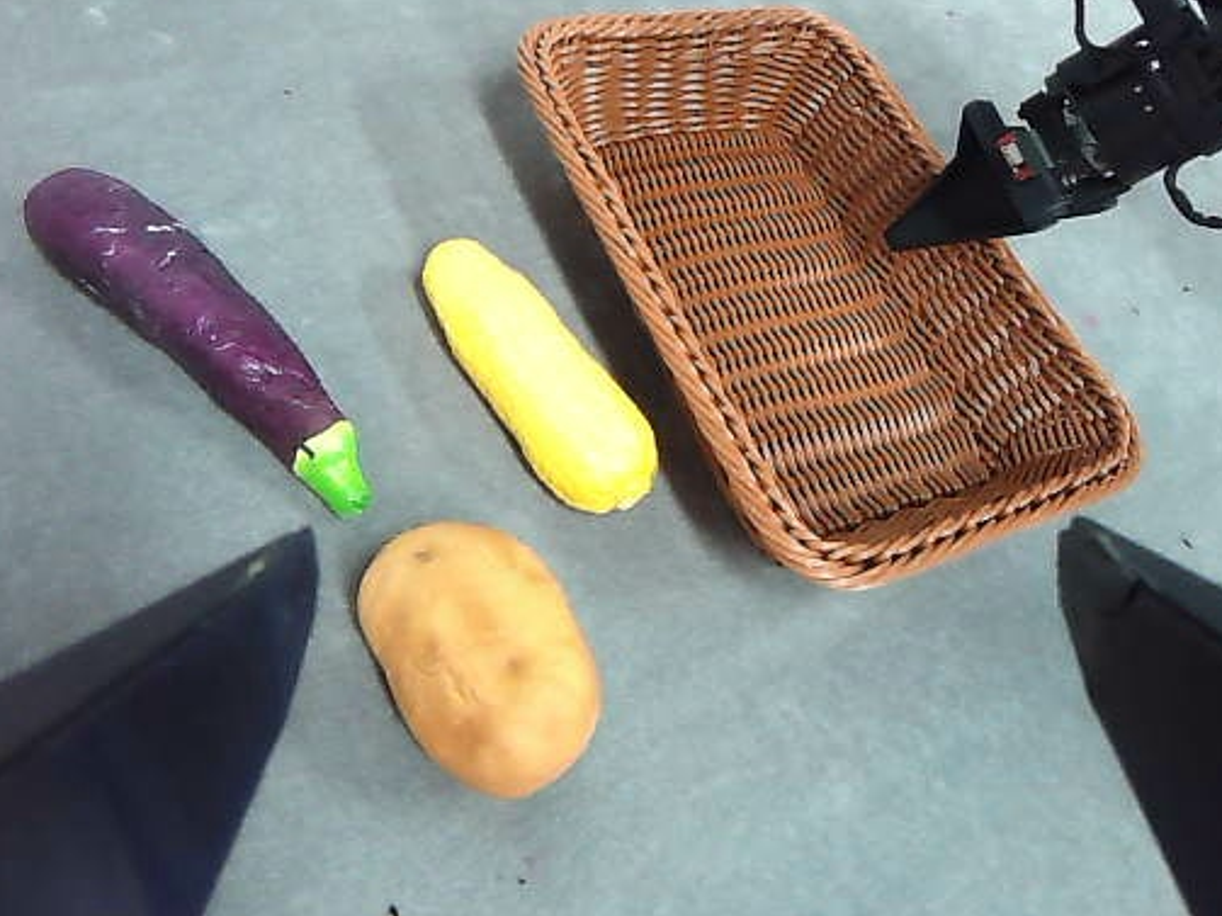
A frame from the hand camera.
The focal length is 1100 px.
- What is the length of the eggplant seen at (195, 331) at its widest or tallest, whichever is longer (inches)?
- 6.1 in or so.
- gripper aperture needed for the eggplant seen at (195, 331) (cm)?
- Best guess: 3.4 cm.
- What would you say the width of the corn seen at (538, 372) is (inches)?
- Approximately 1.8 in.
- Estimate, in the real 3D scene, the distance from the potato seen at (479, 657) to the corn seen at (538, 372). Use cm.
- approx 12.3 cm
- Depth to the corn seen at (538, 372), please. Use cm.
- Roughly 42.2 cm from the viewpoint.
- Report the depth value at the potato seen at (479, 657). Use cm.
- Around 33.0 cm.
